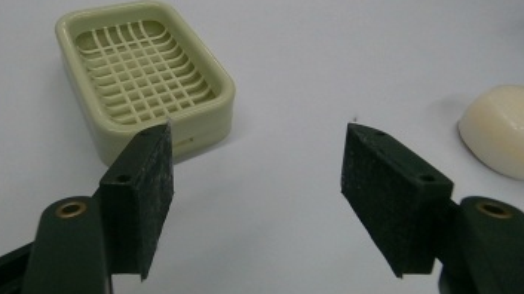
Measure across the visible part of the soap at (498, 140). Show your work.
Real span ≈ 6.0 cm
Edge pixels: (498, 86), (498, 171)
Span in pixels = 171 − 86 = 85 px
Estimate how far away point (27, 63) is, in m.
0.230
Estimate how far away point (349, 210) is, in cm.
18.5
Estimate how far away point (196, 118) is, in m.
0.179
